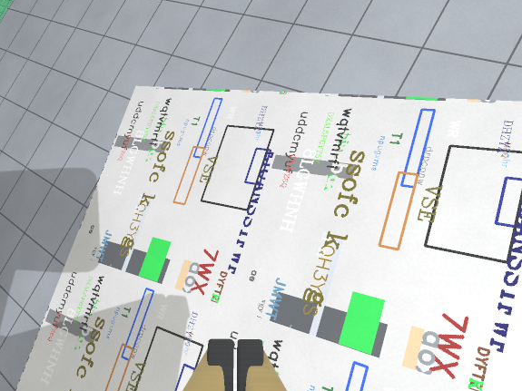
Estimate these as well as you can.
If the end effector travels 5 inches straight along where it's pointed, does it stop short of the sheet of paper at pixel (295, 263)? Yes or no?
no
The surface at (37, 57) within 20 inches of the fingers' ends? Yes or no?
yes
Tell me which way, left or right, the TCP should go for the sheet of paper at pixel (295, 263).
right
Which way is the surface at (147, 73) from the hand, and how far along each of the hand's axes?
1.9 inches left; 2.6 inches up; 6.1 inches forward
